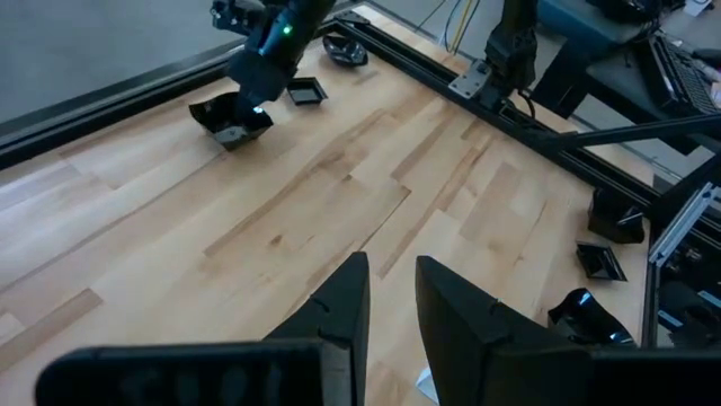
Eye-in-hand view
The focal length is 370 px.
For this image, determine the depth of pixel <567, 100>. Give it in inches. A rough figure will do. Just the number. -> 38
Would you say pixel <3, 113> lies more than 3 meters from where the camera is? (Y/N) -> N.
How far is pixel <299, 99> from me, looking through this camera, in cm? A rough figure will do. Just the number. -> 60
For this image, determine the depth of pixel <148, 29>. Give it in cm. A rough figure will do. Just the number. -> 211
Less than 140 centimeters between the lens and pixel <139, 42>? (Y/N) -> N.
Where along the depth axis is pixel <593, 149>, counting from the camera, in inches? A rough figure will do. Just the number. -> 29
